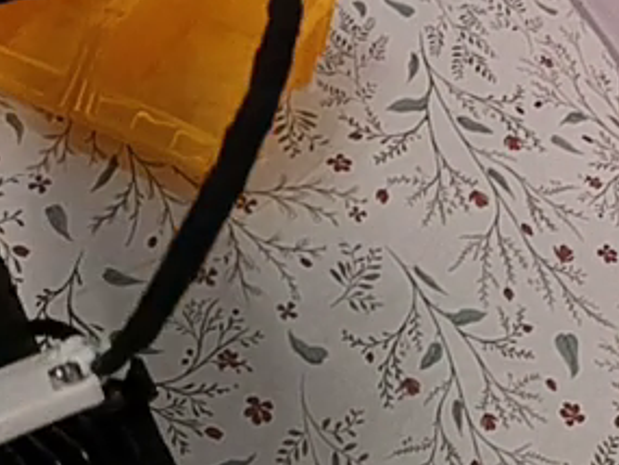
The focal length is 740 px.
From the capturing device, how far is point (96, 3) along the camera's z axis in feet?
1.909

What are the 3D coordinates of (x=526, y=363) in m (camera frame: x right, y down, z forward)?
(0.140, 0.083, 0.458)

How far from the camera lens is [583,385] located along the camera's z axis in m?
0.457

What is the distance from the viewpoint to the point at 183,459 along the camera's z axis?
38.5 cm

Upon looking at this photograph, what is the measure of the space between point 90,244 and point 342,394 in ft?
0.599

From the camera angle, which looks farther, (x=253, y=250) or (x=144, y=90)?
(x=144, y=90)

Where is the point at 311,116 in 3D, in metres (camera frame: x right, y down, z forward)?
(0.002, -0.087, 0.552)

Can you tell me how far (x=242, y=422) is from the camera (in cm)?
40.4

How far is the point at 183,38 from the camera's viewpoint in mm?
570

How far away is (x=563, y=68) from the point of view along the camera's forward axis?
0.650 metres

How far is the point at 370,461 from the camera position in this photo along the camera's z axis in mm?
403

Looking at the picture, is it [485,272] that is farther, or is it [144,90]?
[144,90]

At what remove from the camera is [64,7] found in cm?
57.4

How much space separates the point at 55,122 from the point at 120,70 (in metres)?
0.062

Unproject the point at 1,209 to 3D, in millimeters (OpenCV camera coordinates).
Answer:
(-201, -17, 457)

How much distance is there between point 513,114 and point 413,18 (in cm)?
13.2

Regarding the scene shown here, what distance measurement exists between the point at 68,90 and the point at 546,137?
373 millimetres

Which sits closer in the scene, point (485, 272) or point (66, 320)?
point (66, 320)

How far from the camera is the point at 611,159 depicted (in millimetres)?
590

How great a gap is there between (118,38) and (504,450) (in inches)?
14.24

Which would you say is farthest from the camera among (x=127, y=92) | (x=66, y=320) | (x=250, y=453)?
(x=127, y=92)

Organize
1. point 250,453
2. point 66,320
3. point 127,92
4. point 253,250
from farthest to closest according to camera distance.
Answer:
point 127,92
point 253,250
point 66,320
point 250,453
